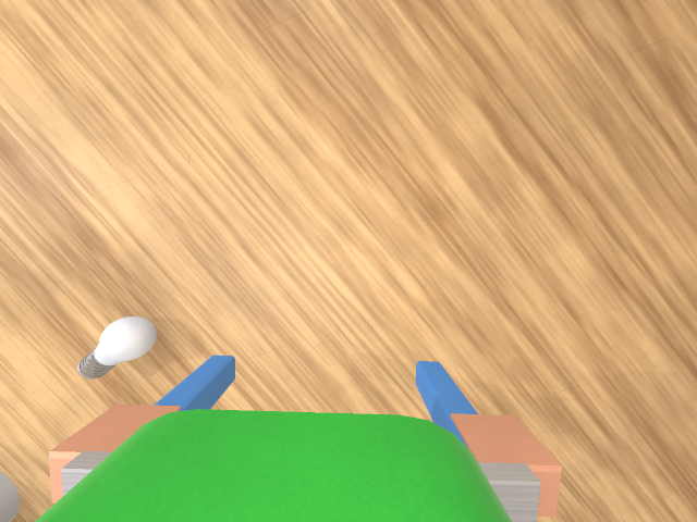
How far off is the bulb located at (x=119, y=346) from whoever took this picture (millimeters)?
approximately 149 mm
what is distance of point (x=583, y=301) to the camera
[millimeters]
approximately 161 mm
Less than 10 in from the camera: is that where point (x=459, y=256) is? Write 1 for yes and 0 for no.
1
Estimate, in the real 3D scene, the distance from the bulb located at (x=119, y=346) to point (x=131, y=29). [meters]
approximately 0.195 m
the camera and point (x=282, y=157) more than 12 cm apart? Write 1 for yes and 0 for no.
1
